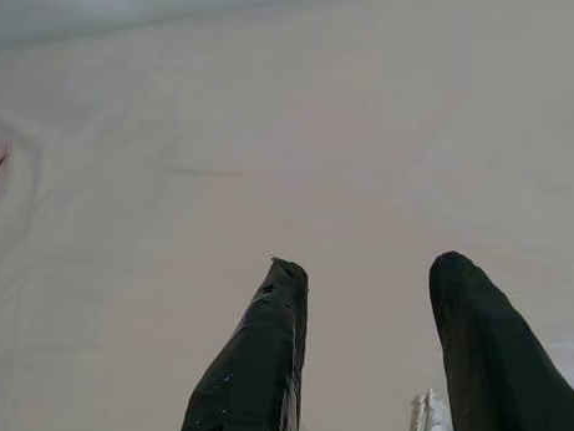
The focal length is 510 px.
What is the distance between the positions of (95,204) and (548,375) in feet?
2.04

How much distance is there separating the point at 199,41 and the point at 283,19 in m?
0.14

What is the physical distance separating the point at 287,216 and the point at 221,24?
1.563 ft

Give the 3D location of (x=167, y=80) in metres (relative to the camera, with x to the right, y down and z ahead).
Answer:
(-0.183, -0.208, 0.802)

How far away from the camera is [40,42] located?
3.059ft

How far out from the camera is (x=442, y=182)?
557mm

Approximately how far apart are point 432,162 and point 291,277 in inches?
20.27

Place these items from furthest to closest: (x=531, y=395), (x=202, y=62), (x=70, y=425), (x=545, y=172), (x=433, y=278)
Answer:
(x=202, y=62), (x=545, y=172), (x=70, y=425), (x=433, y=278), (x=531, y=395)

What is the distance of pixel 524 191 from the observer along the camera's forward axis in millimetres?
530

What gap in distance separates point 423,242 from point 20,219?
0.47 metres

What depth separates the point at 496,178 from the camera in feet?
1.80

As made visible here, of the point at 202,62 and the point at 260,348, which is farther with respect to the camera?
the point at 202,62

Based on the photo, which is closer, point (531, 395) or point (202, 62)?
point (531, 395)

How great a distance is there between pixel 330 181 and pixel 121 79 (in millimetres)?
428

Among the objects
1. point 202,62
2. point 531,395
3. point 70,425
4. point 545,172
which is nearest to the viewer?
point 531,395

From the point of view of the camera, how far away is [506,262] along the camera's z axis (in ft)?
1.55

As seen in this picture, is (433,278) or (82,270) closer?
(433,278)

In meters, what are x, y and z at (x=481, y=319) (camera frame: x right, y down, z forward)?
(0.031, 0.016, 0.078)

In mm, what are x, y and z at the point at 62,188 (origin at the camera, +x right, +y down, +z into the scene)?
(-281, -33, 657)

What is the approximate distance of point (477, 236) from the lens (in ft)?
1.64

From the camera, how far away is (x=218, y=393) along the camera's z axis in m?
0.07

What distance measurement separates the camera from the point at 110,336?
19.54 inches

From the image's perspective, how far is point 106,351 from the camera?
486 millimetres
